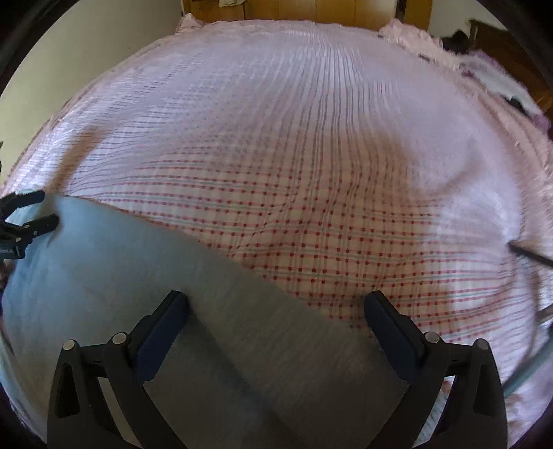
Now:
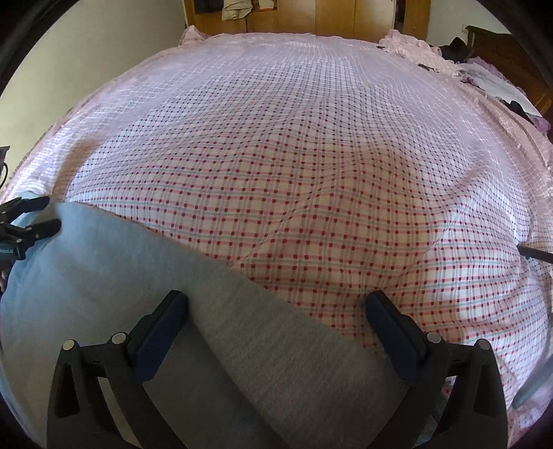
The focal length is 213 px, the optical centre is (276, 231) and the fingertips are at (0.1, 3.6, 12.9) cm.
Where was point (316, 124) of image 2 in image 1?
[315, 119]
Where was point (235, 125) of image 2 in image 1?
[237, 122]
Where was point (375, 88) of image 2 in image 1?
[373, 80]
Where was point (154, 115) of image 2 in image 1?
[156, 112]
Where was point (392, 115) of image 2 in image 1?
[390, 108]
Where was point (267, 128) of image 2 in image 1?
[268, 124]
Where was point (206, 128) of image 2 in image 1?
[209, 124]
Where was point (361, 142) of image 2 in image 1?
[358, 136]
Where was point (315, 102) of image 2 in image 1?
[314, 96]
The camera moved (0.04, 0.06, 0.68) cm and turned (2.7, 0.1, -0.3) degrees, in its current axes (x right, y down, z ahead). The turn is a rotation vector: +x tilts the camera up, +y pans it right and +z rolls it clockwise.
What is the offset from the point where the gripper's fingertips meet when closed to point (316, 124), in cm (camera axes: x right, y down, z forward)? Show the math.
In image 1: (315, 119)
Lens distortion: too large to triangulate
Estimated depth ≈ 14.8 cm
Right of the camera ≈ 3.1 cm
Down from the camera ≈ -8.3 cm
Offset = (right, down, depth) − fingertips = (3.1, -8.3, 14.8) − (0.1, 3.6, 12.9) = (3.0, -11.9, 1.9) cm
Would closing now pinch that exact spot? no
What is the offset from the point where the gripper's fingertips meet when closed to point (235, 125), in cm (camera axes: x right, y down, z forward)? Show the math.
In image 1: (237, 122)
Lens distortion: too large to triangulate
Estimated depth ≈ 15.3 cm
Right of the camera ≈ -3.2 cm
Down from the camera ≈ -8.4 cm
Offset = (right, down, depth) − fingertips = (-3.2, -8.4, 15.3) − (0.1, 3.6, 12.9) = (-3.3, -12.0, 2.4) cm
Would closing now pinch that exact spot? no
